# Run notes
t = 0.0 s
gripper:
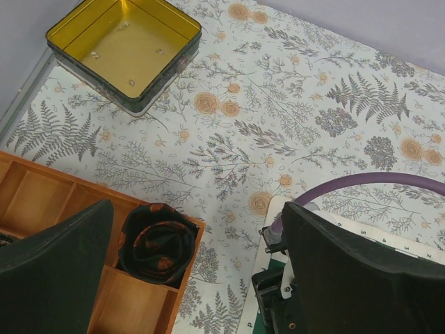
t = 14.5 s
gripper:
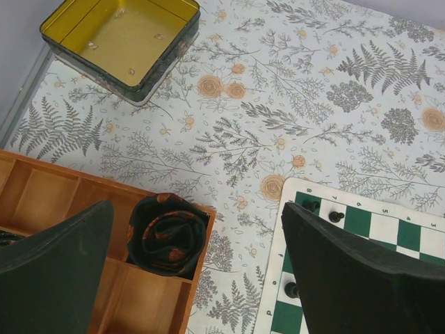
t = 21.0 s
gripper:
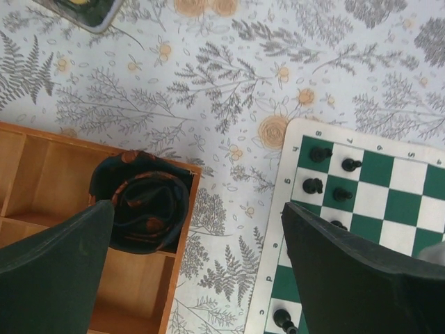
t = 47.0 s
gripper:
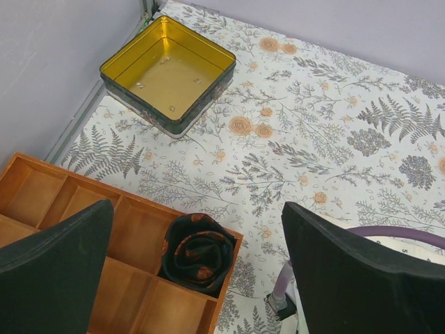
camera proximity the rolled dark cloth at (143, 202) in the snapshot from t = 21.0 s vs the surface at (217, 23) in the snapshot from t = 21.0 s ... the rolled dark cloth at (143, 202) in the snapshot from t = 21.0 s
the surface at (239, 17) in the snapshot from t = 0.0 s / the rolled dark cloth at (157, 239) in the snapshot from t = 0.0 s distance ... 42.4 cm
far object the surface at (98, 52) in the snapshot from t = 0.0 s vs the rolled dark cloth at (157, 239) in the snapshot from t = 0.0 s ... the surface at (98, 52) in the snapshot from t = 0.0 s
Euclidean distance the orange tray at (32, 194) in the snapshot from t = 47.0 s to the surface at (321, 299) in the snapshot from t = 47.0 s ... 45.1 cm
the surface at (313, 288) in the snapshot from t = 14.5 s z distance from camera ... 11.1 cm
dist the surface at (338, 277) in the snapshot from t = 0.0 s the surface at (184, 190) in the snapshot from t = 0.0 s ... 35.4 cm
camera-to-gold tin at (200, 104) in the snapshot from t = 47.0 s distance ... 48.5 cm
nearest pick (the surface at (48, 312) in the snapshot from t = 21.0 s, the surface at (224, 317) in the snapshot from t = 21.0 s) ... the surface at (48, 312) in the snapshot from t = 21.0 s
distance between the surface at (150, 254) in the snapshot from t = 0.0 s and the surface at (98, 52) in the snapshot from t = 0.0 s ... 33.6 cm
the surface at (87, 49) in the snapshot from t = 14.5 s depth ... 45.2 cm
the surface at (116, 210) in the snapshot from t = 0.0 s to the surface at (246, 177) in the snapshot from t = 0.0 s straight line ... 19.5 cm
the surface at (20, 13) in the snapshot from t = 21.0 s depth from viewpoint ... 32.3 cm
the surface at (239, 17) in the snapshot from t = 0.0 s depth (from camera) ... 54.9 cm
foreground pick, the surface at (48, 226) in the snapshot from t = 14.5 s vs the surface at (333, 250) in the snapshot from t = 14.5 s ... the surface at (333, 250) in the snapshot from t = 14.5 s
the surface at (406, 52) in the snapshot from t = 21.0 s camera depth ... 37.0 cm
